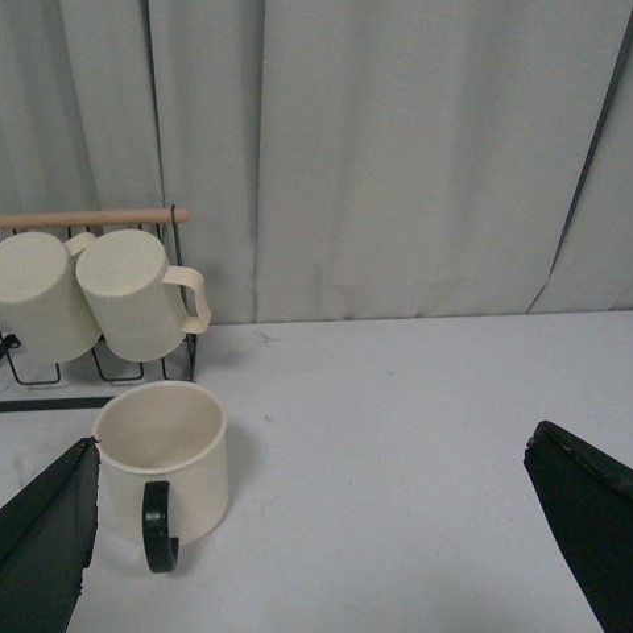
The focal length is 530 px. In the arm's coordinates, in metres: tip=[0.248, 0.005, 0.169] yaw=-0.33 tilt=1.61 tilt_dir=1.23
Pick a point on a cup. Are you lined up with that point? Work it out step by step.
Cup: at (160, 434)
Spot straight below the gripper: below the picture
Offset right in the picture ≈ -0.089 m
Offset up in the picture ≈ 0.265 m
Picture right, in the arm's axes = (cos(yaw), sin(yaw)) = (cos(-0.33), sin(-0.33)) = (0.946, -0.324)
Picture up, in the arm's axes = (-sin(yaw), cos(yaw)) = (0.324, 0.946)
Move = offset right × picture right + offset up × picture up = -0.089 × (0.946, -0.324) + 0.265 × (0.324, 0.946) = (0.002, 0.280) m
Goal = tip + move = (0.248, 0.005) + (0.002, 0.280) = (0.250, 0.285) m
Distance to move = √(0.002² + 0.280²) = 0.280 m
Lined up (within 0.02 m)? 0.280 ≥ 0.02, so no
